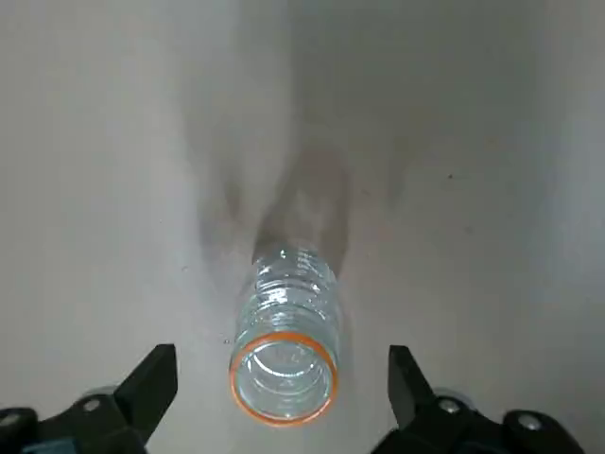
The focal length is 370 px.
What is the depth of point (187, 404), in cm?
25.6
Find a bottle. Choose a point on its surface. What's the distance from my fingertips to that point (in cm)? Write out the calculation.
Where the fingertips would meet: pixel (284, 351), depth ≈ 15.6 cm
Bottle: pixel (285, 358), depth ≈ 15.3 cm
Forward = object depth - fingertip depth = 15.3 - 15.6 = -0.3 cm
Right of the fingertips ≈ 0.0 cm
Down from the fingertips ≈ 0.2 cm
Total distance = sqrt(forward^2 + right^2 + down^2) = sqrt((-0.3)^2 + 0.0^2 + 0.2^2) = 0.4 cm
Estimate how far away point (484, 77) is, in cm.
20.2
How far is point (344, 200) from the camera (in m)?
0.220
